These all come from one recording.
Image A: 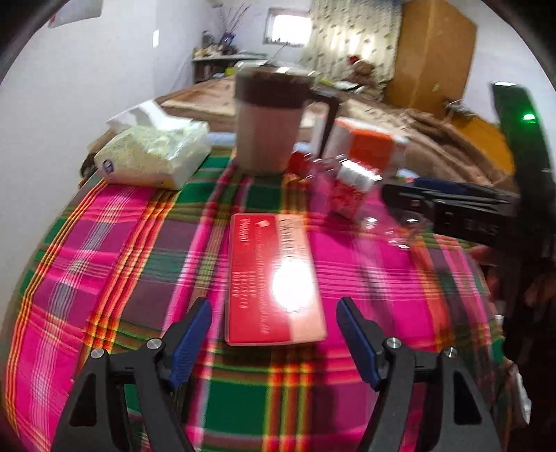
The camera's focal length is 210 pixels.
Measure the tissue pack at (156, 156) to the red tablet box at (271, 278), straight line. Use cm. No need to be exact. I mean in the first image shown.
17
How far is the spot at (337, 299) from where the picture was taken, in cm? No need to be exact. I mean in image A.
15
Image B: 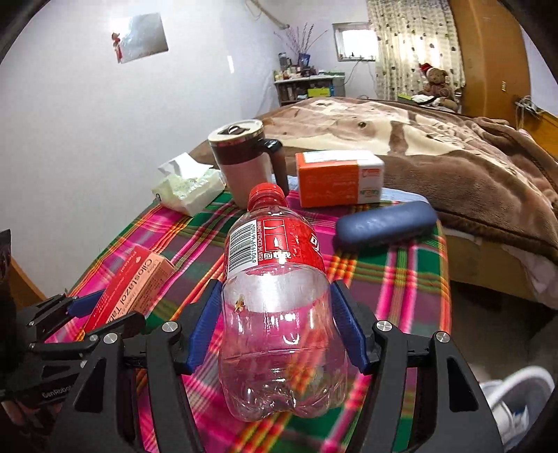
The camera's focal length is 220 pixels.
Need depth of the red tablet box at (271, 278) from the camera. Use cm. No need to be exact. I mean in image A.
14
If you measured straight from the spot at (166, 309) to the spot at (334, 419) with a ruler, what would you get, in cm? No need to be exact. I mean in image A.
14
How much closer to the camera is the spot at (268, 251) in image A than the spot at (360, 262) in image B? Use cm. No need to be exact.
8
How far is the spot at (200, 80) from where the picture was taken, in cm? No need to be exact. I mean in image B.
130
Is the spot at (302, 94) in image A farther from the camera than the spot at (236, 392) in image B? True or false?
true
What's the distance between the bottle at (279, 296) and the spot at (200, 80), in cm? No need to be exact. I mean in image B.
180
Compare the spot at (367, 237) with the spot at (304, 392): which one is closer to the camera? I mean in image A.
spot at (304, 392)
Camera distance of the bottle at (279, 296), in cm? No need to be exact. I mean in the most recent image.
10
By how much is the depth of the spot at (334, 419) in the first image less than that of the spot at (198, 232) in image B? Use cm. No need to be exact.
24
